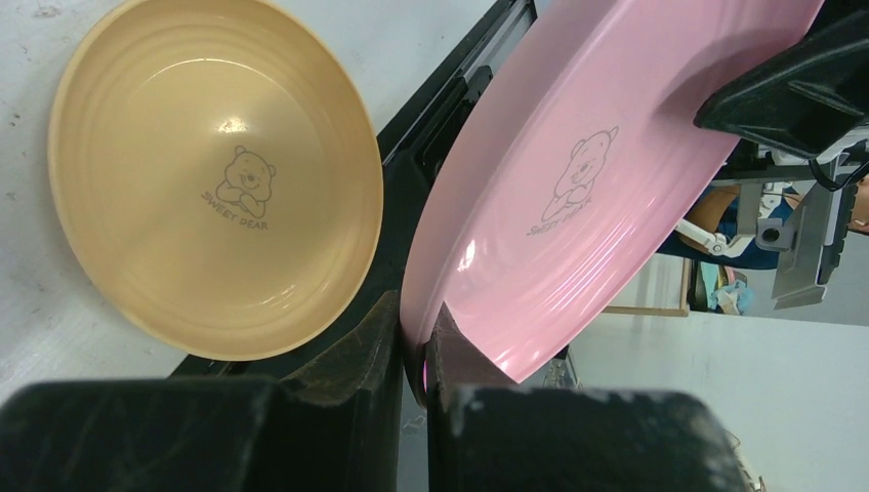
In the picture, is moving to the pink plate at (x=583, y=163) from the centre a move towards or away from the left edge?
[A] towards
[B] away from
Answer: [B]
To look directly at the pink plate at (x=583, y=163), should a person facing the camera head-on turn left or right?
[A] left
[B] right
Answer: [A]
